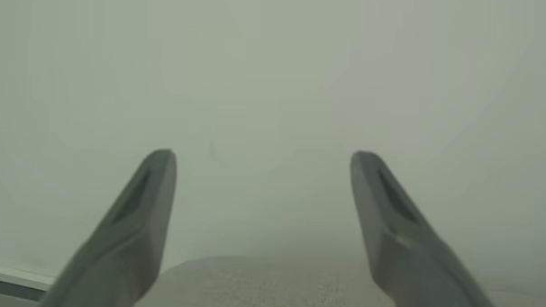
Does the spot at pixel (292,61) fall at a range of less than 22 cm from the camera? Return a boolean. False
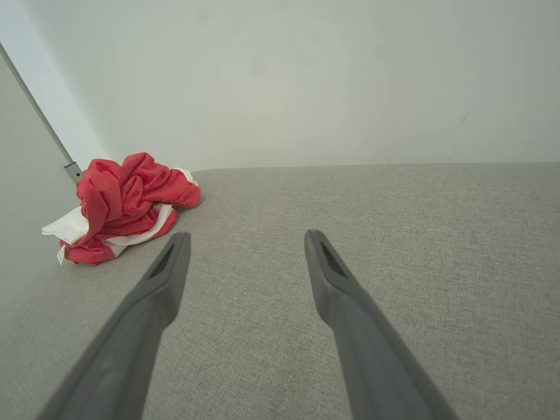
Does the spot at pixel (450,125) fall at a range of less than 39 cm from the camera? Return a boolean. False
